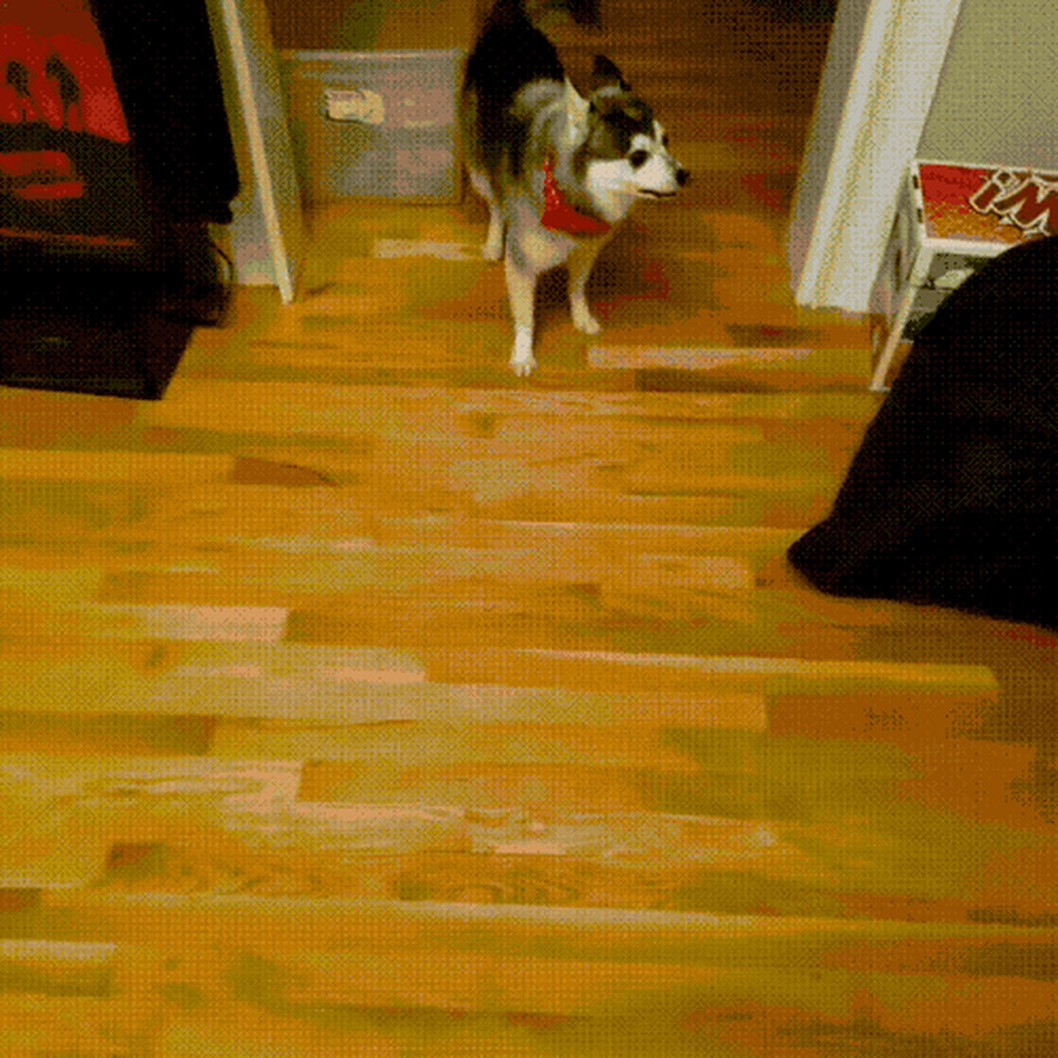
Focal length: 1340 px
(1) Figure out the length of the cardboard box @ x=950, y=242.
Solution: 36.9 centimeters
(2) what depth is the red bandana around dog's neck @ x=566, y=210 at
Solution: 183.5 centimeters
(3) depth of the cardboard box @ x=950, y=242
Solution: 183.8 centimeters
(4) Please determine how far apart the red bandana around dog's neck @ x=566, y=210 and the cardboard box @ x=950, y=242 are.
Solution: 52.8 centimeters
